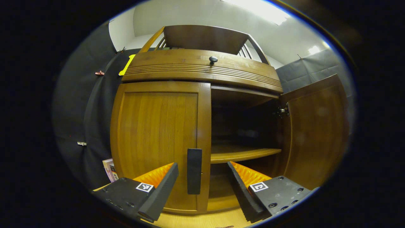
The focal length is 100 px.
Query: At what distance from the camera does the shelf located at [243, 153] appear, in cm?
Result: 31.1 cm
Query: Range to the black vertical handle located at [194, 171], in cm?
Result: 21.0 cm
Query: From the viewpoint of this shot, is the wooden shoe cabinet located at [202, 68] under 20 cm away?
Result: no
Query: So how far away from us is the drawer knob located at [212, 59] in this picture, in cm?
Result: 27.2 cm
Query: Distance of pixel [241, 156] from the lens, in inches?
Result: 11.1 in
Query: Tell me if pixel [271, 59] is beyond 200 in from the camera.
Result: no
